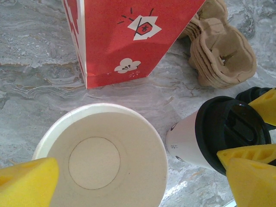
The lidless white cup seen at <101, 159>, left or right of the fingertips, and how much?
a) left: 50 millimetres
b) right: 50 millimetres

a

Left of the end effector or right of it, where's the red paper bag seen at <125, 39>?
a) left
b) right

a

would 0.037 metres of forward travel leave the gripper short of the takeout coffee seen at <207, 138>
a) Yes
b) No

a

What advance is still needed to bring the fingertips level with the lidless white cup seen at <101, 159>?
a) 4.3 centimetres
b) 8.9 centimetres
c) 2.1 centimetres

b

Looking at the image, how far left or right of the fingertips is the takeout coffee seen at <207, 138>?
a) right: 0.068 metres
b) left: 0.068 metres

a

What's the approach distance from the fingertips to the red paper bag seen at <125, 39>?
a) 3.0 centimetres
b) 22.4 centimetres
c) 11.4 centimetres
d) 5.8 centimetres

c

